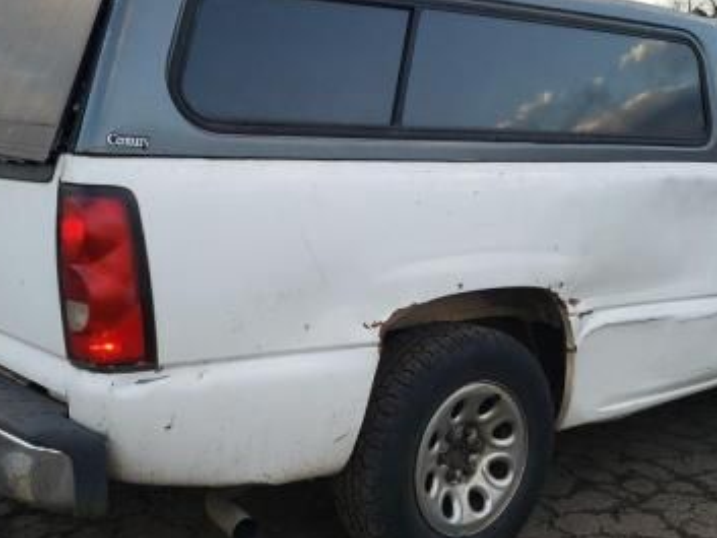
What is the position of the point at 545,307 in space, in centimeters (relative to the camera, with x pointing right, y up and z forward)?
(64, -13, 346)

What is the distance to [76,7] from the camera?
2.86 m

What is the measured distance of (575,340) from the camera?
3448 mm

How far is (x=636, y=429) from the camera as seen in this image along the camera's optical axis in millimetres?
4918

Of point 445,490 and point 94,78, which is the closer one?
point 94,78

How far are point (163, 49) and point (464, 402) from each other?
139cm

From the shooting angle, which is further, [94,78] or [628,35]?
[628,35]

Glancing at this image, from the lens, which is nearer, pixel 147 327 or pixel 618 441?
pixel 147 327

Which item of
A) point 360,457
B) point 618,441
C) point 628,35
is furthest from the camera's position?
point 618,441

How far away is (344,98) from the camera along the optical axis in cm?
294

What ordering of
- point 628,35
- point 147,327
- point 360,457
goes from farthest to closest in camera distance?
point 628,35 > point 360,457 > point 147,327

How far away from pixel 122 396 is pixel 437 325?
1.06 metres

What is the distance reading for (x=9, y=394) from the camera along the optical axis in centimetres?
279

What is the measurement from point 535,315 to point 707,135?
1090mm

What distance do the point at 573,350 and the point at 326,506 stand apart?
117cm

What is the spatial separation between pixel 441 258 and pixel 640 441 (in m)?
2.20

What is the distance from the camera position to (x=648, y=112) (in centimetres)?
376

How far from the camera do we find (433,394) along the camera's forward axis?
303 cm

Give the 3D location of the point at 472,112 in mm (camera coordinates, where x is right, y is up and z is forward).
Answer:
(356, 486, 3209)

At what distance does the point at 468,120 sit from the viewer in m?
3.19

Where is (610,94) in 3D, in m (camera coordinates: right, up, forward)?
(0.90, 0.62, 3.65)

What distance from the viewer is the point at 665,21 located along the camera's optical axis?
3.88 m

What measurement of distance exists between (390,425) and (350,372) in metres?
0.23
